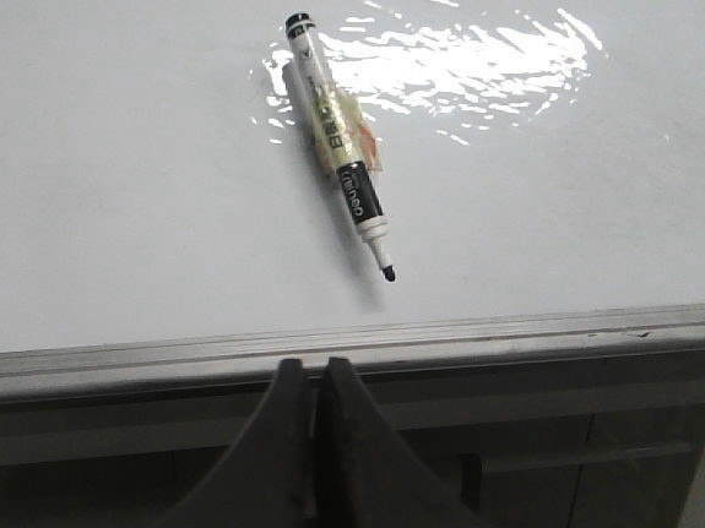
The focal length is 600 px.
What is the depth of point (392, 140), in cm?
31.7
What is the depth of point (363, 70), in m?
0.33
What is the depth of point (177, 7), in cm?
32.5
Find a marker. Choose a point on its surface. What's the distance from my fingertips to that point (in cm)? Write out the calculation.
Where the fingertips would meet: pixel (311, 402), depth: about 11.6 cm
Marker: pixel (330, 120), depth: about 28.6 cm
Forward = object depth - fingertip depth = 28.6 - 11.6 = 17.0 cm
Right of the fingertips: about 0.8 cm
Down from the fingertips: about -8.5 cm
Straight-line distance = sqrt(forward^2 + right^2 + down^2) = sqrt(17.0^2 + 0.8^2 + (-8.5)^2) = 19.0 cm
